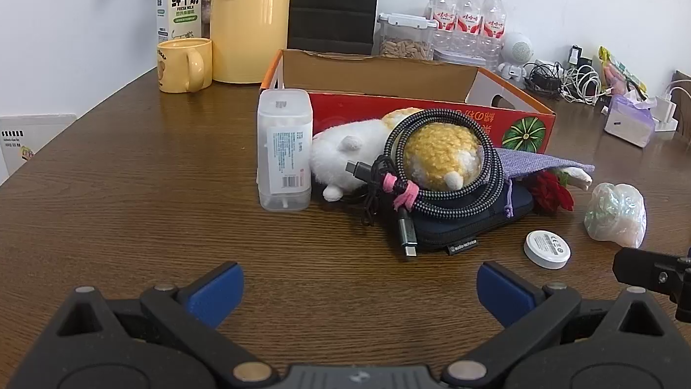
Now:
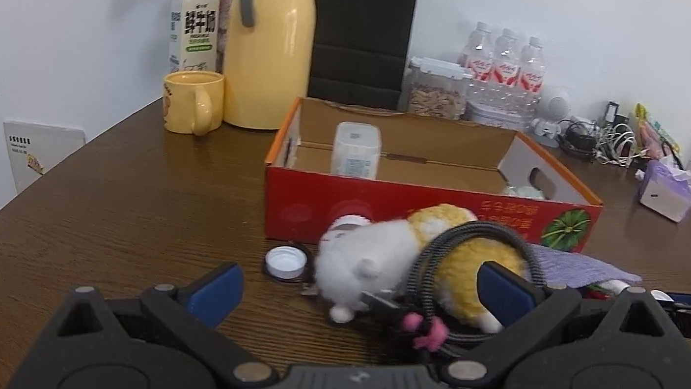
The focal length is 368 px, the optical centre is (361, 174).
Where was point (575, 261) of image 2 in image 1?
[531, 155]
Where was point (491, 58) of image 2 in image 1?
[454, 10]
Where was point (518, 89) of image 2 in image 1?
[482, 37]
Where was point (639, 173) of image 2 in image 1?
[604, 109]
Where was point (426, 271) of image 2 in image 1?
[398, 146]
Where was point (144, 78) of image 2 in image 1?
[132, 57]
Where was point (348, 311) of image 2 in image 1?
[338, 190]
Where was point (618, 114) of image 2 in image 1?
[581, 56]
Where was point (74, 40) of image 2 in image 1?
[61, 29]
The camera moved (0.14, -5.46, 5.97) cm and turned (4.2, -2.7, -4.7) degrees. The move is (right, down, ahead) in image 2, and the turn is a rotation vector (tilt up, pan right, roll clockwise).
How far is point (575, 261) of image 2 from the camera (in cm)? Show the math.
Same point in image 1: (531, 155)
Lens distortion: too large to triangulate
Depth by eye ≈ 26.4 cm
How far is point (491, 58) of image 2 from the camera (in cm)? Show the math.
Same point in image 1: (454, 10)
Lens distortion: too large to triangulate
Depth by eye ≈ 72.1 cm
